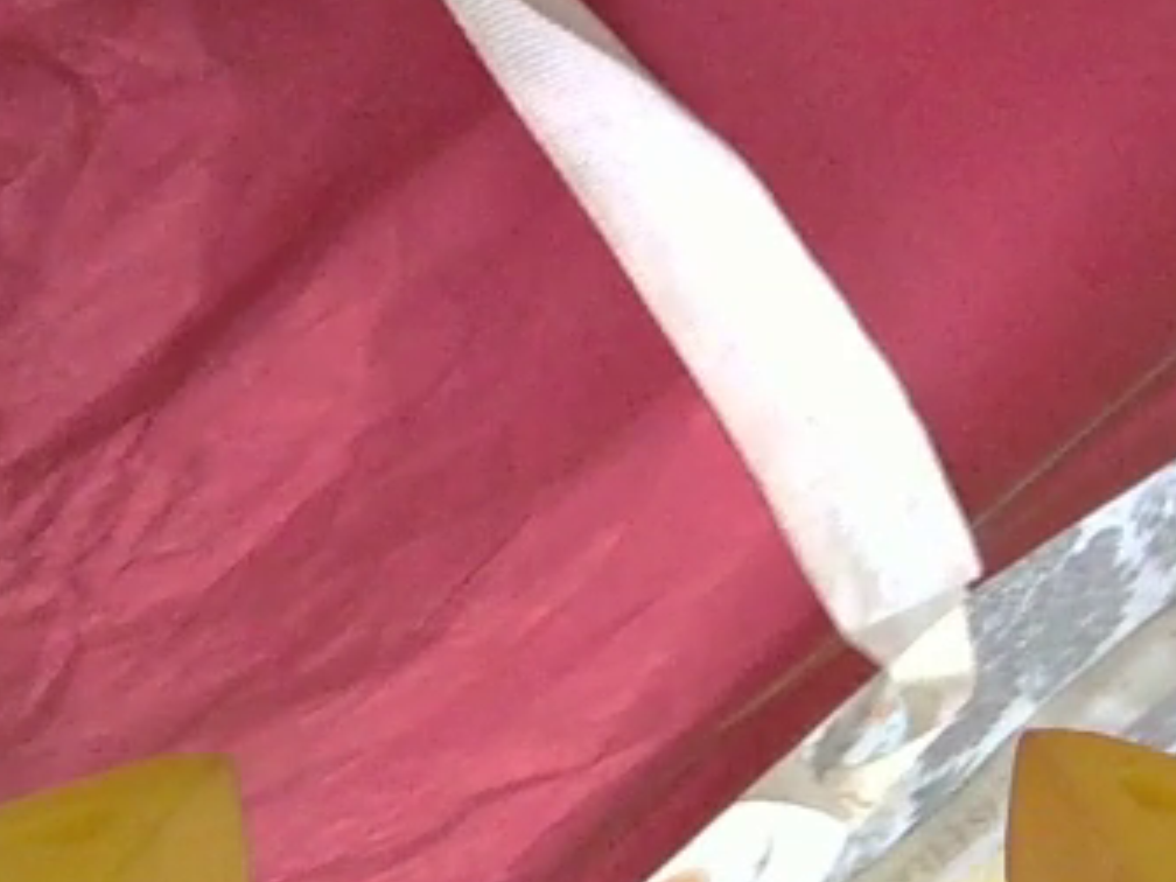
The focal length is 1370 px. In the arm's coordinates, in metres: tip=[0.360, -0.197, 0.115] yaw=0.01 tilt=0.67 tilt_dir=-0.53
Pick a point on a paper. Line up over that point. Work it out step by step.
Paper: pixel (159, 379)
Going straight down, the gripper lands at: (177, 204)
Gap right in the picture ≈ -0.008 m
Gap up in the picture ≈ -0.020 m
Picture right, in the arm's axes = (cos(yaw), sin(yaw)) = (cos(0.01), sin(0.01)) = (1.000, 0.010)
Picture up, in the arm's axes = (-sin(yaw), cos(yaw)) = (-0.010, 1.000)
Move = gap right × picture right + gap up × picture up = -0.008 × (1.000, 0.010) + (-0.020) × (-0.010, 1.000) = (-0.008, -0.020) m
Target = tip + move = (0.360, -0.197) + (-0.008, -0.020) = (0.352, -0.217) m
Distance to move = √((-0.008)² + (-0.020)²) = 0.022 m
Already lined up (within 0.02 m)? 0.022 ≥ 0.02, so no
